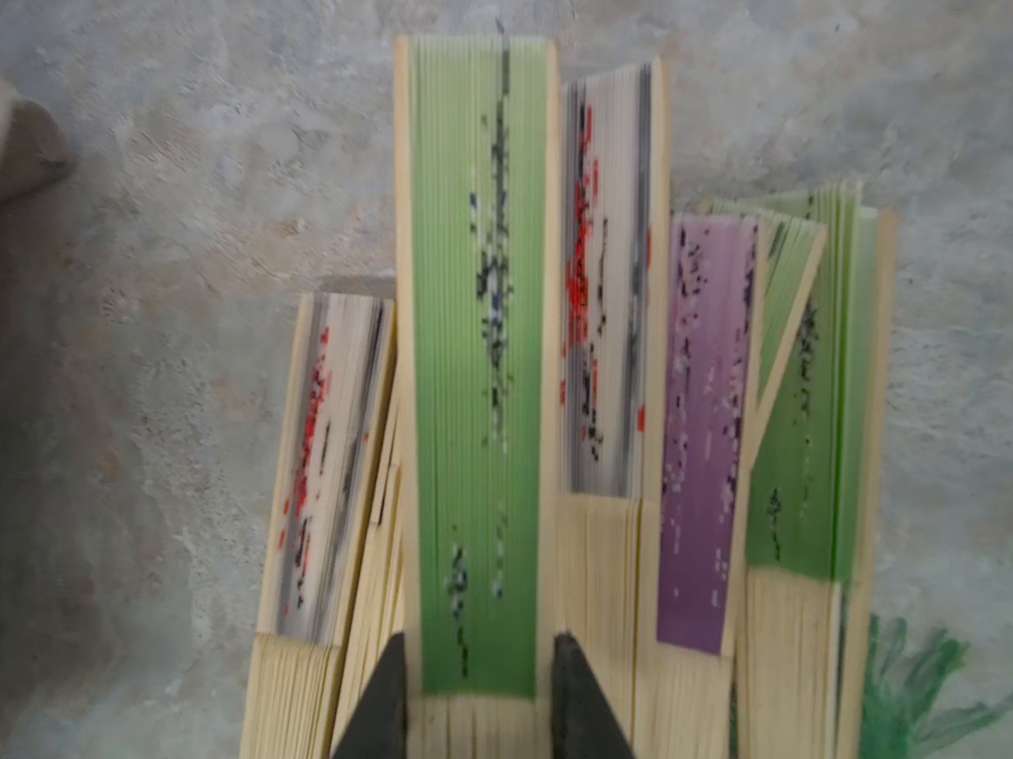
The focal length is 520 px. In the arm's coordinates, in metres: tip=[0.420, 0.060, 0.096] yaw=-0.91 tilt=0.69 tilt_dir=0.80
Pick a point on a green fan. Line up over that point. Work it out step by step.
Green fan: at (475, 384)
Where the gripper would land: (504, 664)
Error right in the image ≈ -0.003 m
Error up in the image ≈ 0.044 m
Image right, in the arm's axes = (cos(yaw), sin(yaw)) = (cos(-0.91), sin(-0.91)) = (0.614, -0.790)
Image up, in the arm's axes = (-sin(yaw), cos(yaw)) = (0.790, 0.614)
Move = error right × image right + error up × image up = -0.003 × (0.614, -0.790) + 0.044 × (0.790, 0.614) = (0.033, 0.029) m
Goal = tip + move = (0.420, 0.060) + (0.033, 0.029) = (0.453, 0.089) m
Distance to move = √(0.033² + 0.029²) = 0.044 m
Lined up before moving (within 0.02 m)? 0.044 ≥ 0.02, so no
